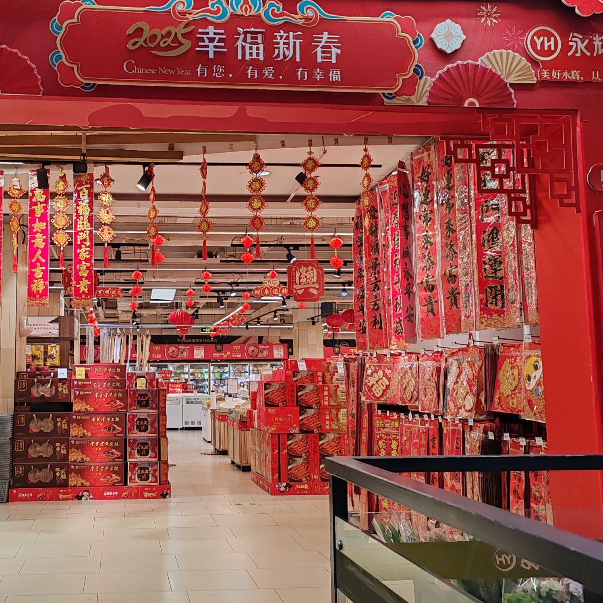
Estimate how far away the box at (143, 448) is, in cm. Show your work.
Endpoints: (126, 449), (159, 449)
True size ~ 39.7 cm
Size in the image = 159 - 126 = 33 px
Focal length ~ 860 px
Distance from the camera = focal length * true size / size in the image = 860 * 39.7 / 33 = 1034.6 cm
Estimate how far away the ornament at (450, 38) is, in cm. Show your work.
Endpoints: (434, 27), (461, 44)
True size ~ 13.5 cm
Size in the image = sqrt((461 - 434)**2 + (44 - 27)**2) = 32 px
Distance from the camera = focal length * true size / size in the image = 860 * 13.5 / 32 = 362.8 cm
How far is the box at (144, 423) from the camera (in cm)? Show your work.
Endpoints: (126, 423), (158, 423)
True size ~ 38.7 cm
Size in the image = 158 - 126 = 32 px
Distance from the camera = focal length * true size / size in the image = 860 * 38.7 / 32 = 1040.1 cm
